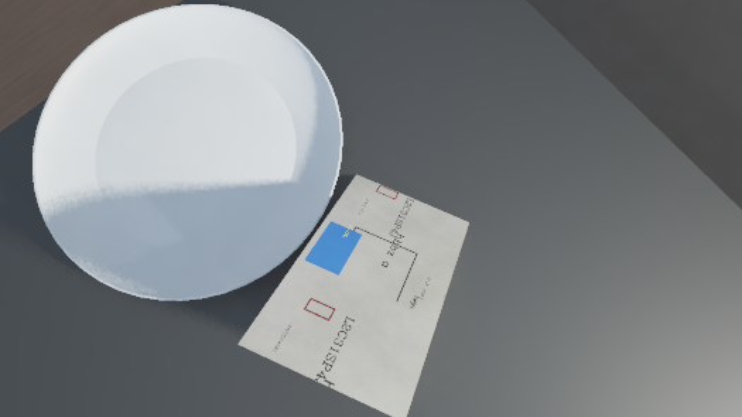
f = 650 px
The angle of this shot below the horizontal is 79°.
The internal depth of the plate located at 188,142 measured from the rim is 2.3cm.
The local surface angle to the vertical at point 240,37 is 66°.
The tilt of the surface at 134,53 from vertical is 67°.
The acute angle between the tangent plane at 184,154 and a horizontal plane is 0°.
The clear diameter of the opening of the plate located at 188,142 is 25.5cm.
